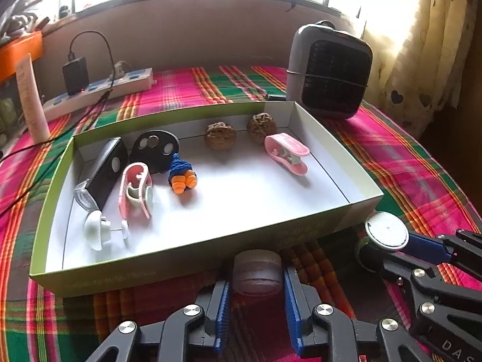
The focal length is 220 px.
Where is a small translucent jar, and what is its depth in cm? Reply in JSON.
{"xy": [256, 273], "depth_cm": 10.2}
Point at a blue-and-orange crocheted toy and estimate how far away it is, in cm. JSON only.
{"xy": [181, 174], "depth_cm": 15.4}
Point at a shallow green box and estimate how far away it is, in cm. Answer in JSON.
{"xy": [151, 273], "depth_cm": 10.4}
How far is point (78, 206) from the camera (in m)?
0.137
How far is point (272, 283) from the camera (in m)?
0.102
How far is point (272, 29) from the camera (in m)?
0.418
